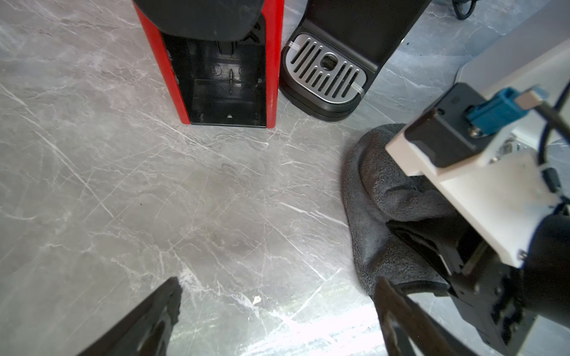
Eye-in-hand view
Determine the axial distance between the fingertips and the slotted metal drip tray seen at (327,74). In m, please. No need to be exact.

0.21 m

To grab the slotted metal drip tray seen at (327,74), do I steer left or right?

right

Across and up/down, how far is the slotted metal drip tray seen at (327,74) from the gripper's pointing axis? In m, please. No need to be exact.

right by 0.06 m, up by 0.08 m

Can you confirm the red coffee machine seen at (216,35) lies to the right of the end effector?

nope

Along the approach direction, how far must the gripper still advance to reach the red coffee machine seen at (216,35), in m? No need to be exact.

0.05 m

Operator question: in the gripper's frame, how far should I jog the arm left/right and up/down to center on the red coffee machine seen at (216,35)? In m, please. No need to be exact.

left by 0.03 m, up by 0.10 m

